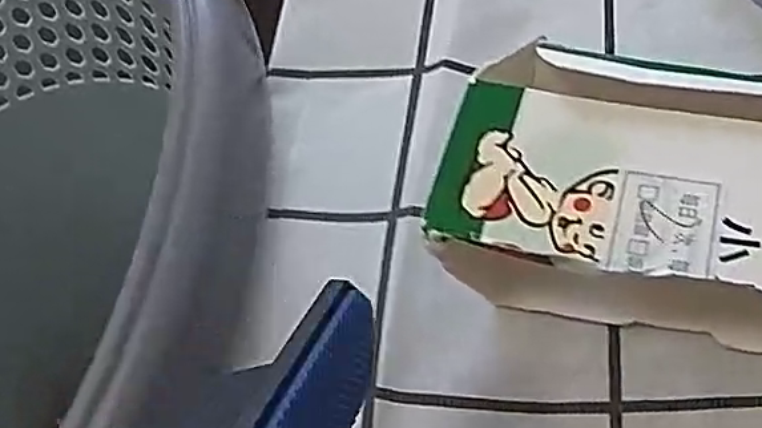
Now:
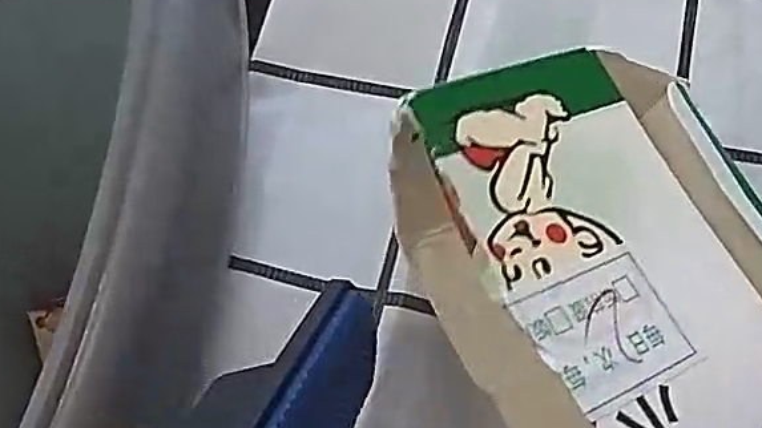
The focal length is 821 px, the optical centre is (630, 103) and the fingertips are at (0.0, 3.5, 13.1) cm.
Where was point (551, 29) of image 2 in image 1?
[503, 17]
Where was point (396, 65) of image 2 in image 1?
[385, 53]
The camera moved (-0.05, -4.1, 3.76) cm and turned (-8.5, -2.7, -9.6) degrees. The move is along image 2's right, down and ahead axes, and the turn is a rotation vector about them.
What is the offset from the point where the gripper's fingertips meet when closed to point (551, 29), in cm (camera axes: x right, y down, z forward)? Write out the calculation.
In image 1: (503, 17)
Lens distortion: small
Corrected for the turn = (503, 17) rotated by (8.5, 2.7, 9.6) degrees = (566, -125)
Disparity in y = -125 - 29 = -154 px
Pixels from centre = -125 - 103 = -228 px
Depth = (focal length * move down - pixels from centre * move ahead) / disparity = (821 * (-4.1) - (-228) * 3.76) / (-154) = (-3366.1 - (-857.28)) / (-154) = -2508.82 / (-154) = 16.3 cm
Right of the camera = (x - centre x) * depth / focal length = (551 - 630) * 16.3 / 821 = -1.6 cm
Down from the camera = (y - centre y) * depth / focal length = (29 - 103) * 16.3 / 821 = -1.5 cm
Offset = (right, down, depth) - fingertips = (-1.6, -1.5, 16.3) - (0.0, 3.5, 13.1) = (-1.6, -5.0, 3.2) cm
Would closing now pinch that exact spot? no
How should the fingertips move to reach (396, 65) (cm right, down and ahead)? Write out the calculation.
In image 1: (385, 53)
Lens distortion: small
Corrected for the turn = (385, 53) rotated by (8.5, 2.7, 9.6) degrees = (443, -107)
Disparity in y = -107 - 65 = -172 px
Pixels from centre = -107 - 103 = -210 px
Depth = (focal length * move down - pixels from centre * move ahead) / disparity = (821 * (-4.1) - (-210) * 3.76) / (-172) = (-3366.1 - (-789.6)) / (-172) = -2576.5 / (-172) = 15.0 cm
Right of the camera = (x - centre x) * depth / focal length = (396 - 630) * 15.0 / 821 = -4.3 cm
Down from the camera = (y - centre y) * depth / focal length = (65 - 103) * 15.0 / 821 = -0.7 cm
Offset = (right, down, depth) - fingertips = (-4.3, -0.7, 15.0) - (0.0, 3.5, 13.1) = (-4.3, -4.2, 1.9) cm
Would closing now pinch that exact spot? no
